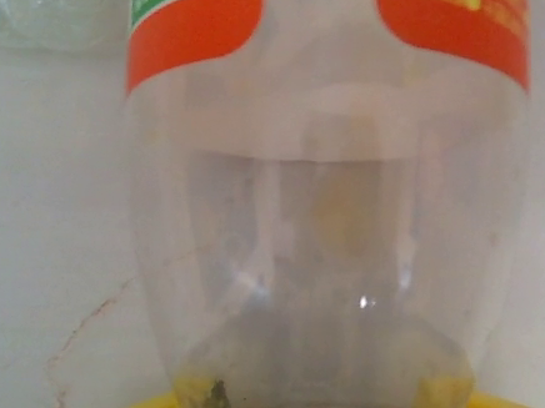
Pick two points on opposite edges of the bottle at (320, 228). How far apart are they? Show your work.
Physical size ≈ 7.8 cm
Edge pixels: (134, 228), (514, 228)
Size in the image = 514 - 134 = 380 px
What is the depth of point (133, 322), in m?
0.096
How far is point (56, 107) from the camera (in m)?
0.100
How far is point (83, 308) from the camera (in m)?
0.095
